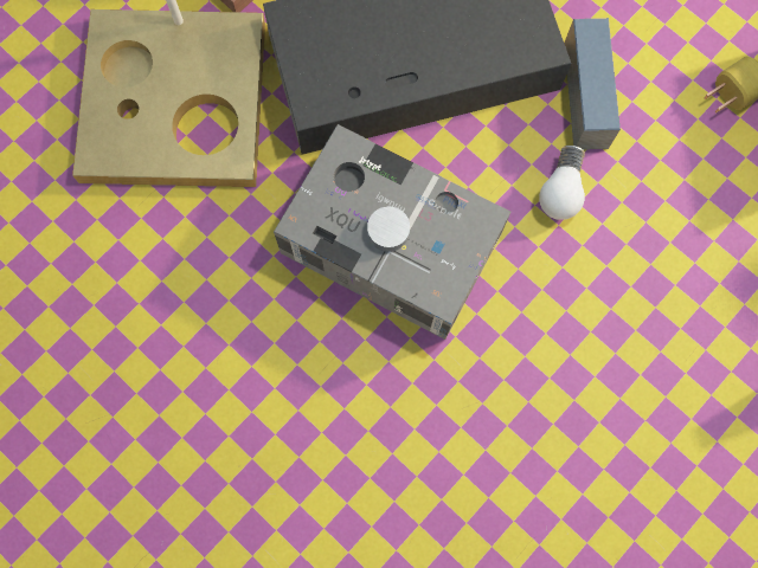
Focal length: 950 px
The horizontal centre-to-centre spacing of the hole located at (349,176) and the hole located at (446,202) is 66 mm.
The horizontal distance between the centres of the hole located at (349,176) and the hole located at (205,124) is 115 mm.
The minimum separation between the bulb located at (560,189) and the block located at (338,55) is 49 mm.
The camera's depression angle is 75°.
